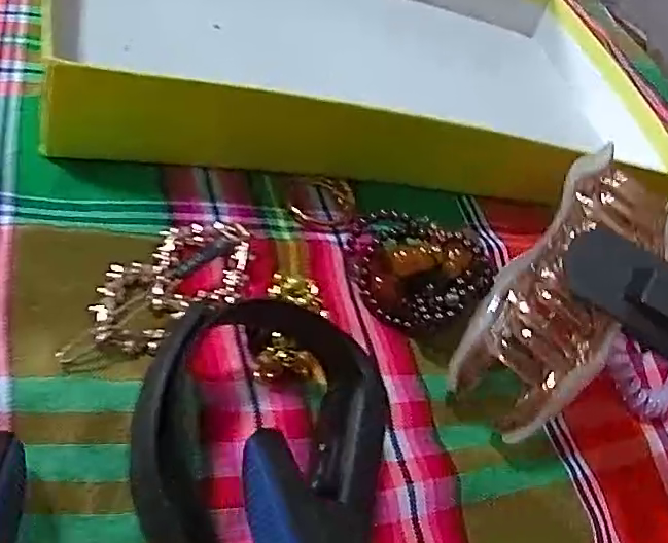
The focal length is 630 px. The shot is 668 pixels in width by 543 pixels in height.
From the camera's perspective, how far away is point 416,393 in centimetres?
17.0

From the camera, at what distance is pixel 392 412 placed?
0.163 meters

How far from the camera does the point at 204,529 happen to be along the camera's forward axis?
4.49 inches

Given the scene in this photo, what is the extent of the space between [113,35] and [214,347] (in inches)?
5.01

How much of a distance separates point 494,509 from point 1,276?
14.0cm

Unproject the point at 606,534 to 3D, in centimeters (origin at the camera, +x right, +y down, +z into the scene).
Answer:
(8.8, 7.5, 16.9)

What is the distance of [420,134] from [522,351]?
79mm

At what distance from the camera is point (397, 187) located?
217 millimetres

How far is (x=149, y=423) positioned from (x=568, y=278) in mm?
104

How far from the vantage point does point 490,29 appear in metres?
0.339

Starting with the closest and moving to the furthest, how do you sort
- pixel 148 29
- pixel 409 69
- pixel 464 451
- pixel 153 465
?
pixel 153 465, pixel 464 451, pixel 148 29, pixel 409 69

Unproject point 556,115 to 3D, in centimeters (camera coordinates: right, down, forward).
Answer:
(11.8, -7.6, 30.4)

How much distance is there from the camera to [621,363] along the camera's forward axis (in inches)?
8.05

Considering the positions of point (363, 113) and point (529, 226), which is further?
point (529, 226)

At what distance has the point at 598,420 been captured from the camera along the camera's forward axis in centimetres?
19.6

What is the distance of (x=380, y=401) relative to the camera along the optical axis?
139 mm

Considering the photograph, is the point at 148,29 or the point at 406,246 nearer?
the point at 406,246
